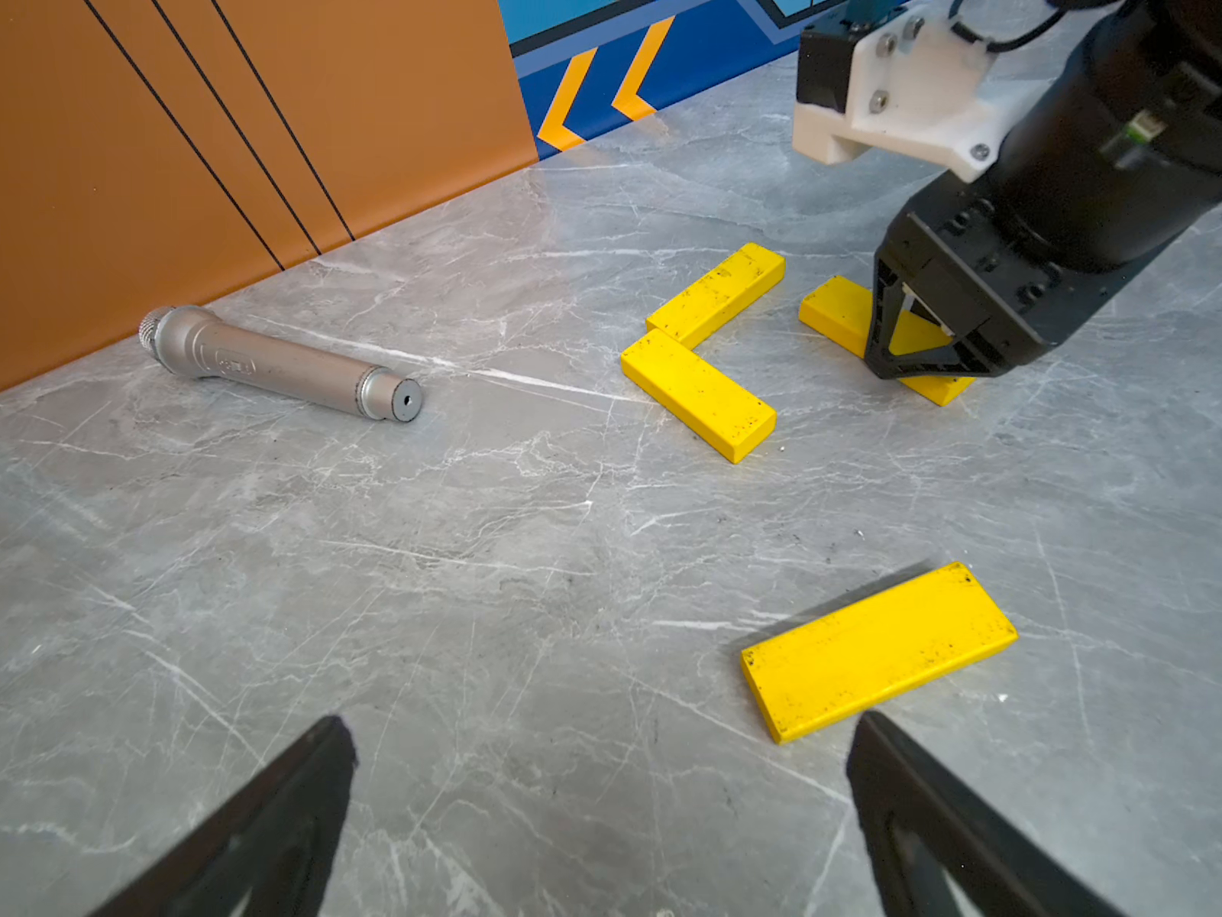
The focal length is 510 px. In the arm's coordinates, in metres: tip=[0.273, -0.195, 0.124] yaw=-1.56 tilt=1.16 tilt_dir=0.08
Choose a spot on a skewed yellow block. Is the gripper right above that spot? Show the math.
Skewed yellow block: pixel (835, 310)
Going straight down, the gripper lands at: (655, 814)
Error right in the image ≈ 0.115 m
Error up in the image ≈ 0.213 m
Image right, in the arm's axes = (cos(yaw), sin(yaw)) = (cos(-1.56), sin(-1.56)) = (0.011, -1.000)
Image up, in the arm's axes = (-sin(yaw), cos(yaw)) = (1.000, 0.011)
Move = error right × image right + error up × image up = 0.115 × (0.011, -1.000) + 0.213 × (1.000, 0.011) = (0.214, -0.113) m
Target = tip + move = (0.273, -0.195) + (0.214, -0.113) = (0.487, -0.308) m
Distance to move = √(0.214² + (-0.113)²) = 0.242 m
Lined up (within 0.02 m)? 0.242 ≥ 0.02, so no
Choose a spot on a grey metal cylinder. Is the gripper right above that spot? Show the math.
Grey metal cylinder: pixel (189, 338)
Going straight down, the gripper lands at: (655, 814)
Error right in the image ≈ -0.301 m
Error up in the image ≈ 0.257 m
Image right, in the arm's axes = (cos(yaw), sin(yaw)) = (cos(-1.56), sin(-1.56)) = (0.011, -1.000)
Image up, in the arm's axes = (-sin(yaw), cos(yaw)) = (1.000, 0.011)
Move = error right × image right + error up × image up = -0.301 × (0.011, -1.000) + 0.257 × (1.000, 0.011) = (0.254, 0.304) m
Target = tip + move = (0.273, -0.195) + (0.254, 0.304) = (0.527, 0.109) m
Distance to move = √(0.254² + 0.304²) = 0.396 m
Lined up (within 0.02 m)? 0.396 ≥ 0.02, so no
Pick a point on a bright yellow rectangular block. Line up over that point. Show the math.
Bright yellow rectangular block: pixel (713, 300)
Going straight down, the gripper lands at: (655, 814)
Error right in the image ≈ 0.052 m
Error up in the image ≈ 0.237 m
Image right, in the arm's axes = (cos(yaw), sin(yaw)) = (cos(-1.56), sin(-1.56)) = (0.011, -1.000)
Image up, in the arm's axes = (-sin(yaw), cos(yaw)) = (1.000, 0.011)
Move = error right × image right + error up × image up = 0.052 × (0.011, -1.000) + 0.237 × (1.000, 0.011) = (0.238, -0.049) m
Target = tip + move = (0.273, -0.195) + (0.238, -0.049) = (0.511, -0.244) m
Distance to move = √(0.238² + (-0.049)²) = 0.243 m
Lined up to begin with (within 0.02 m)? 0.243 ≥ 0.02, so no
